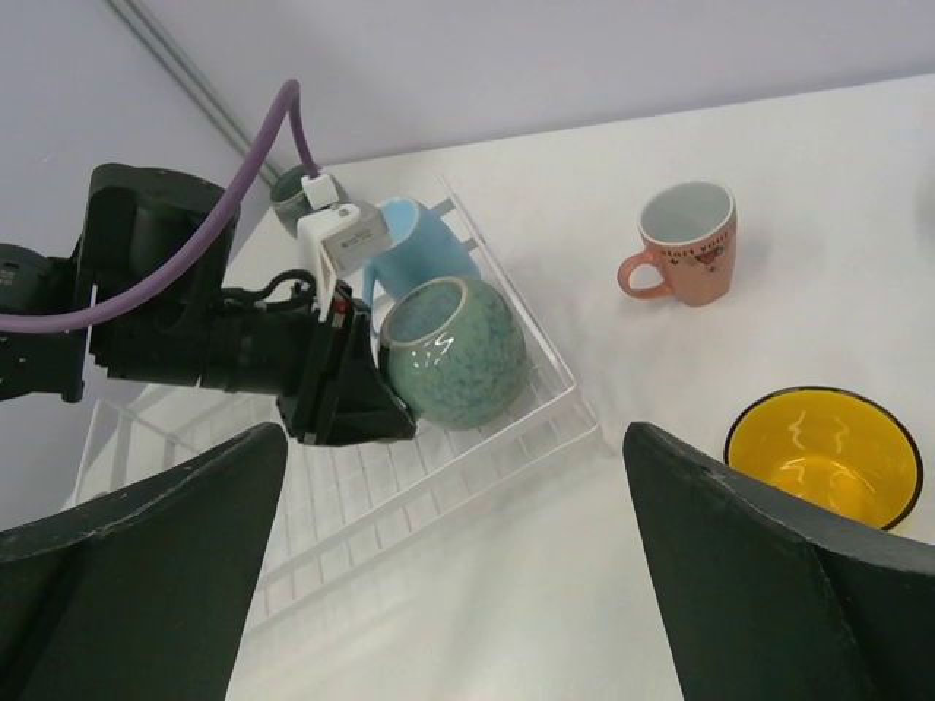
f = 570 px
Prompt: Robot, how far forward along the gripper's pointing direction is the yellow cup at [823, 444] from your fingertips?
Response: 4.0 inches

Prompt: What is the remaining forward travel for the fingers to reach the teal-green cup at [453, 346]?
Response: 6.4 inches

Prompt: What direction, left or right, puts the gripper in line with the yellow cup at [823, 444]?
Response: right

